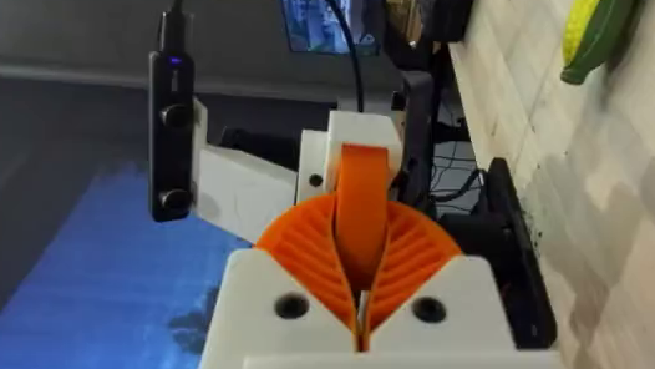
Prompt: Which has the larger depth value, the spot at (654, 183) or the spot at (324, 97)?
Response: spot at (324, 97)

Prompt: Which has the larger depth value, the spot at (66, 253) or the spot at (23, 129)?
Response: spot at (23, 129)

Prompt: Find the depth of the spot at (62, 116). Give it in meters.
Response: 2.89

